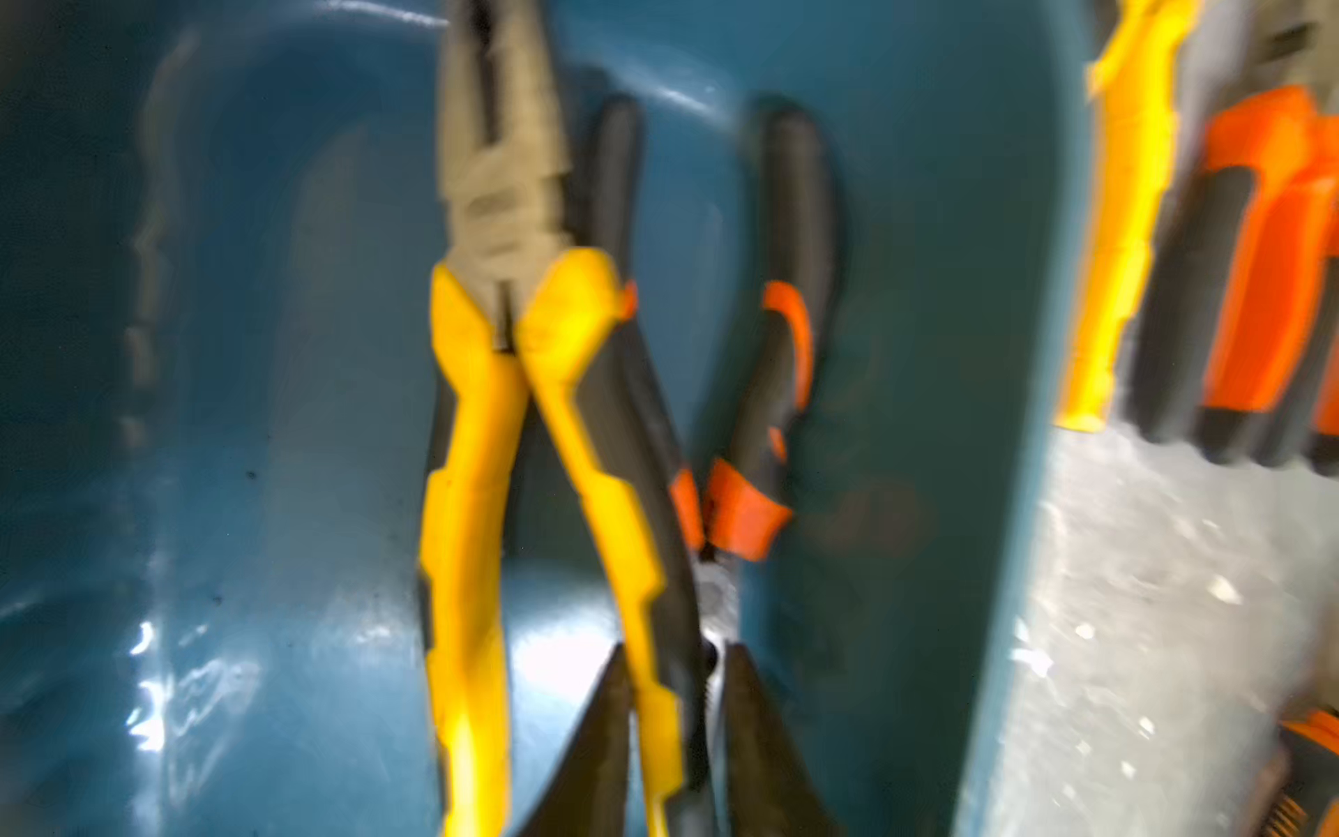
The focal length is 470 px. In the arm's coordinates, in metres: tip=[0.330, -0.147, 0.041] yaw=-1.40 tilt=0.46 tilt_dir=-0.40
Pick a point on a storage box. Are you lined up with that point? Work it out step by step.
Storage box: pixel (253, 434)
Going straight down, the gripper lands at: (674, 668)
Error right in the image: about -0.083 m
Error up in the image: about 0.045 m
Image right, in the arm's axes = (cos(yaw), sin(yaw)) = (cos(-1.40), sin(-1.40)) = (0.170, -0.985)
Image up, in the arm's axes = (-sin(yaw), cos(yaw)) = (0.985, 0.170)
Move = error right * image right + error up * image up = -0.083 * (0.170, -0.985) + 0.045 * (0.985, 0.170) = (0.030, 0.089) m
Target = tip + move = (0.330, -0.147) + (0.030, 0.089) = (0.360, -0.058) m
Distance to move = sqrt(0.030^2 + 0.089^2) = 0.094 m
Lined up (within 0.02 m)? 0.094 >= 0.02, so no
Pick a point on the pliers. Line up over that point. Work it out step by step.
Pliers: pixel (464, 448)
Going straight down, the gripper lands at: (674, 668)
Error right in the image: about -0.038 m
Error up in the image: about 0.043 m
Image right, in the arm's axes = (cos(yaw), sin(yaw)) = (cos(-1.40), sin(-1.40)) = (0.170, -0.985)
Image up, in the arm's axes = (-sin(yaw), cos(yaw)) = (0.985, 0.170)
Move = error right * image right + error up * image up = -0.038 * (0.170, -0.985) + 0.043 * (0.985, 0.170) = (0.036, 0.045) m
Target = tip + move = (0.330, -0.147) + (0.036, 0.045) = (0.366, -0.102) m
Distance to move = sqrt(0.036^2 + 0.045^2) = 0.058 m
Lined up before the move (within 0.02 m)? 0.058 >= 0.02, so no
